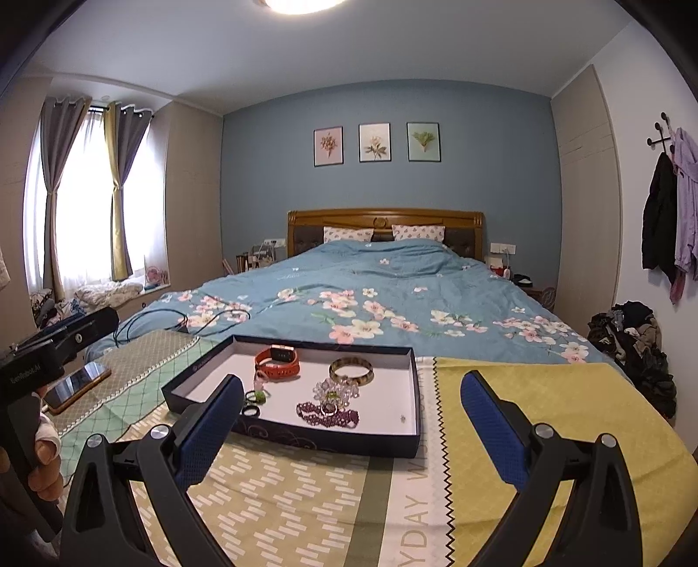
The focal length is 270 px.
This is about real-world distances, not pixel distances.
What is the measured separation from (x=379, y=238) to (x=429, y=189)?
2.136ft

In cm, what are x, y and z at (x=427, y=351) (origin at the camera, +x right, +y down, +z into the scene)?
(17.2, 11.1, 57.8)

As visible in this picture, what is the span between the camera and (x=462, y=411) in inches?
10.86

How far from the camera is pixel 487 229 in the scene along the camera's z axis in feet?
6.938

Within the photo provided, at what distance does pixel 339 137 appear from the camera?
7.246 ft

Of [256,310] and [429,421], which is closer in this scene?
[429,421]

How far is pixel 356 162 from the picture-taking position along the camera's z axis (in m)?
2.245

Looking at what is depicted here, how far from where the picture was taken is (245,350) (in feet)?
1.386

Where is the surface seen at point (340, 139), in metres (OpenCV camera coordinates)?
(-0.097, -1.549, 2.213)

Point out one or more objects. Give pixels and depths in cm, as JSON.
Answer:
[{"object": "patterned cloth", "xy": [305, 488], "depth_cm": 18.6}]

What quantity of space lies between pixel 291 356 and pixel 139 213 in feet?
8.873

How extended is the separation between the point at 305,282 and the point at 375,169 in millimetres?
1643

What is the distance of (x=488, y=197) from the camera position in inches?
80.05

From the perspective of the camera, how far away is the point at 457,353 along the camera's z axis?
57.5 cm

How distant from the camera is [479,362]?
369 mm

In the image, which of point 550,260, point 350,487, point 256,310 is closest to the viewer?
point 350,487

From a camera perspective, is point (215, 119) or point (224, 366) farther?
point (215, 119)

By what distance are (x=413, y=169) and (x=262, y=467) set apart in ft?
8.007
